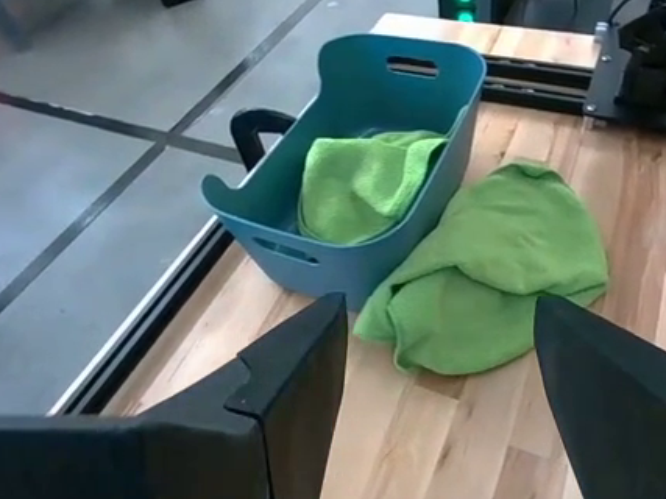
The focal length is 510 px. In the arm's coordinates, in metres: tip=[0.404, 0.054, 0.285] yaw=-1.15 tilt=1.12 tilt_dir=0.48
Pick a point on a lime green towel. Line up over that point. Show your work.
Lime green towel: pixel (484, 273)
Spot straight below the gripper: below the picture
Offset right in the picture ≈ 0.029 m
Offset up in the picture ≈ 0.202 m
Picture right, in the arm's axes = (cos(yaw), sin(yaw)) = (cos(-1.15), sin(-1.15)) = (0.408, -0.913)
Picture up, in the arm's axes = (-sin(yaw), cos(yaw)) = (0.913, 0.408)
Move = offset right × picture right + offset up × picture up = 0.029 × (0.408, -0.913) + 0.202 × (0.913, 0.408) = (0.196, 0.056) m
Target = tip + move = (0.404, 0.054) + (0.196, 0.056) = (0.600, 0.110) m
Distance to move = √(0.196² + 0.056²) = 0.204 m
Lined up before moving (within 0.02 m)? 0.204 ≥ 0.02, so no
